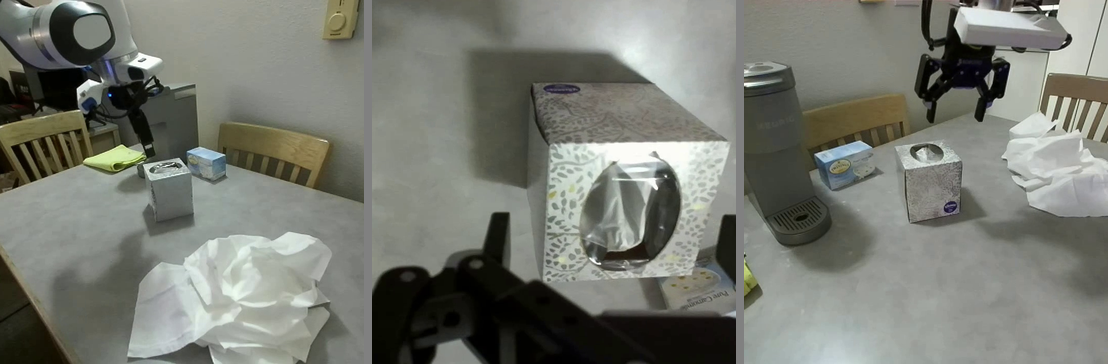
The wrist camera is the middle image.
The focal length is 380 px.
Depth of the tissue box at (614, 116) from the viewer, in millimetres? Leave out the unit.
257
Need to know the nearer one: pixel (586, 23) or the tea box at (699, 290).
pixel (586, 23)
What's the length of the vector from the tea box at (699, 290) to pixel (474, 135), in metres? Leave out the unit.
0.29
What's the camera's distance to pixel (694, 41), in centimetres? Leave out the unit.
33
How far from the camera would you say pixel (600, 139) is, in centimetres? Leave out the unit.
23
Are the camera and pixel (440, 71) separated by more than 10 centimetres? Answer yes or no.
yes
